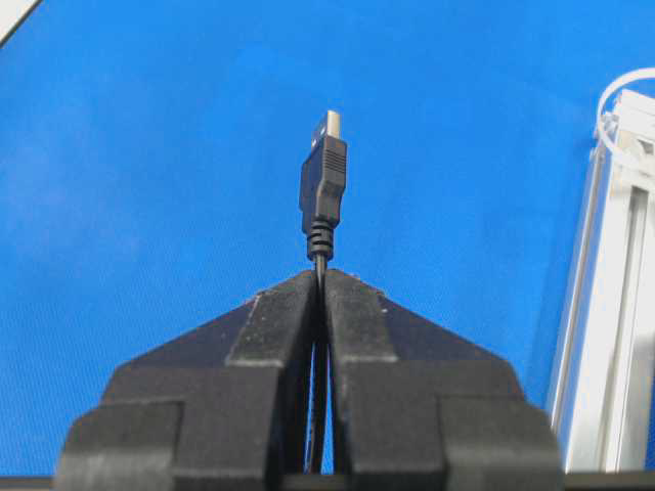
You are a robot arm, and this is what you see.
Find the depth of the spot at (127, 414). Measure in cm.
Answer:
Close to 8.2 centimetres.
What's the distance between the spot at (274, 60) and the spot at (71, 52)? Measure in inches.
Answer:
Roughly 4.0 inches in a straight line.
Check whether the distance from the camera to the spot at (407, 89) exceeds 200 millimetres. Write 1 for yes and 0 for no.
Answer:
1
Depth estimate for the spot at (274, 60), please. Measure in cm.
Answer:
34.4 centimetres from the camera.
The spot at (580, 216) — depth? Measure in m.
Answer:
That's 0.316 metres.
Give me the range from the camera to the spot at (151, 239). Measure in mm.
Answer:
285 millimetres from the camera.
